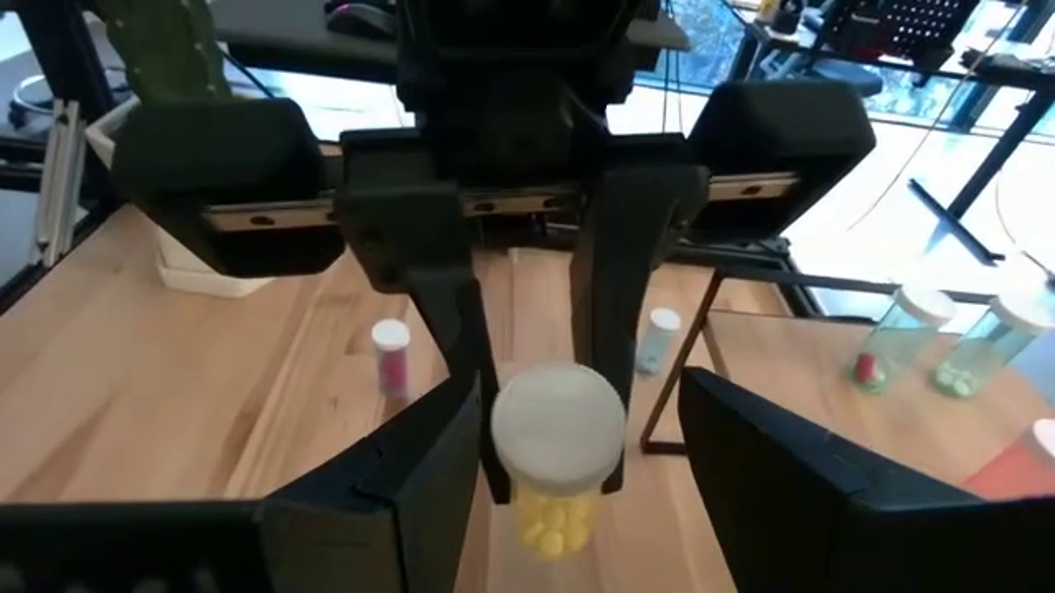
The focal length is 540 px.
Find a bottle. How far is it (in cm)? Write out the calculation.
Pixel: (1016, 320)
Edges: (972, 326), (1006, 365)
Apparent span = √((1006 − 972)² + (365 − 326)²) = 52 px
True span ≈ 2.7 cm
Depth = focal length × true span ÷ apparent span = 540 × 2.7 ÷ 52 = 28.0 cm
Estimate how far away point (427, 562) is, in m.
0.07
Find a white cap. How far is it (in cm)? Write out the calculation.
Pixel: (557, 414)
Edges: (492, 429), (623, 429)
Apparent span = 623 − 492 = 131 px
True span ≈ 2.4 cm
Depth = focal length × true span ÷ apparent span = 540 × 2.4 ÷ 131 = 9.9 cm
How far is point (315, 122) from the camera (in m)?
0.76
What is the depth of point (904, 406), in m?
0.29
